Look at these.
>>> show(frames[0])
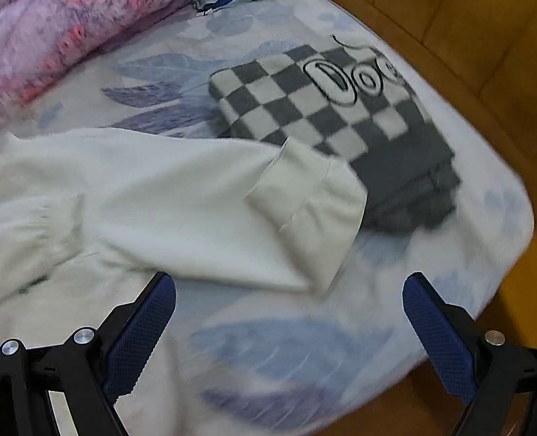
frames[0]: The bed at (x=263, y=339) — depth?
Around 0.338 m.
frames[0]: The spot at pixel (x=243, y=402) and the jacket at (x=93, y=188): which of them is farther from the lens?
The jacket at (x=93, y=188).
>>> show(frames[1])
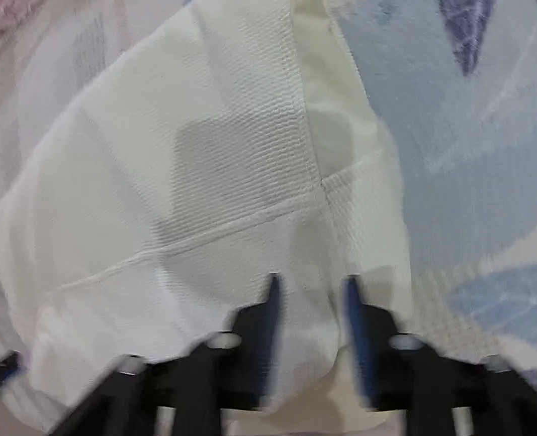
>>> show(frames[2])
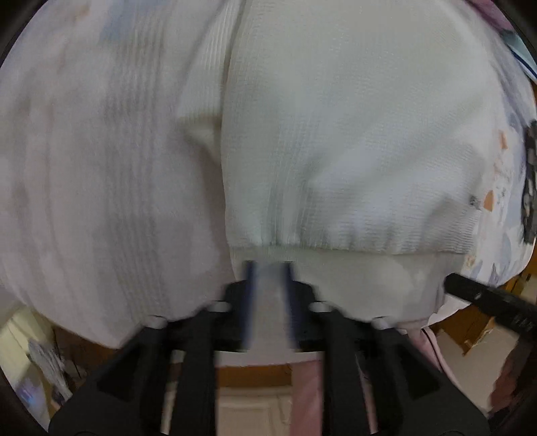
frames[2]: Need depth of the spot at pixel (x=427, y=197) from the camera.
Around 0.114 m.
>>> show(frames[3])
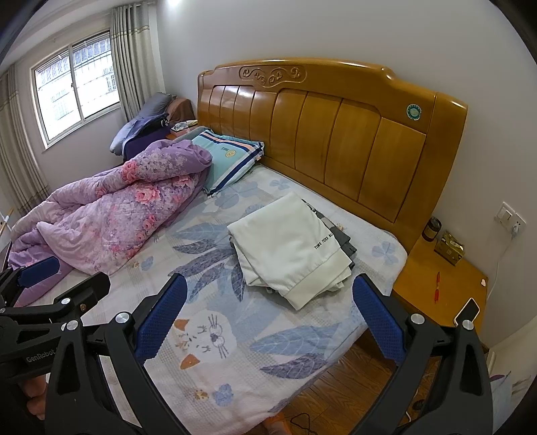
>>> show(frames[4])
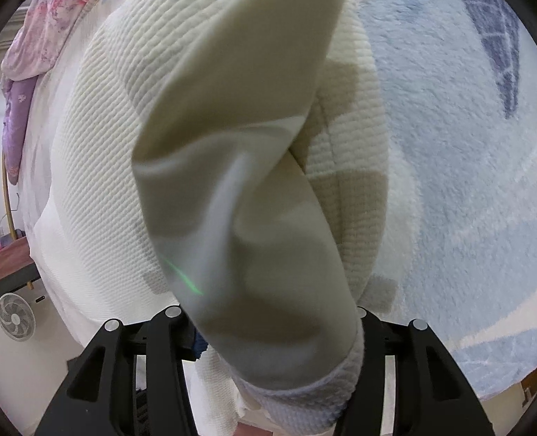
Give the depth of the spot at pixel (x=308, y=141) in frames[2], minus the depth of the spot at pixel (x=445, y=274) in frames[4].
0.038 m.
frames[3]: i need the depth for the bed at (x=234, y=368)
Around 0.442 m.
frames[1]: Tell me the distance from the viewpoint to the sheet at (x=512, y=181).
Around 0.138 m.
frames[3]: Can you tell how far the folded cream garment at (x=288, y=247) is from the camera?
Around 0.621 m.
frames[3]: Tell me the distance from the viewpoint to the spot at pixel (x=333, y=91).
Around 0.672 m.
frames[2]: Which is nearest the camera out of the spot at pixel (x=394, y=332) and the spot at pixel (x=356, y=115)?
The spot at pixel (x=394, y=332).
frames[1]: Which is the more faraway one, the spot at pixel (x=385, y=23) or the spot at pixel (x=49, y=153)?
The spot at pixel (x=49, y=153).
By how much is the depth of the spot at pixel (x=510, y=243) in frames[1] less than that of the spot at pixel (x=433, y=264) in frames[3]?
0.482 m.
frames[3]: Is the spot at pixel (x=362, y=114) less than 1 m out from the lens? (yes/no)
Yes.
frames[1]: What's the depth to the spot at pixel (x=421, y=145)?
Around 0.154 m.
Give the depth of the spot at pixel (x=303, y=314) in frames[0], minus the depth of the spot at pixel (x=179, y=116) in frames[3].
-1.591 m.
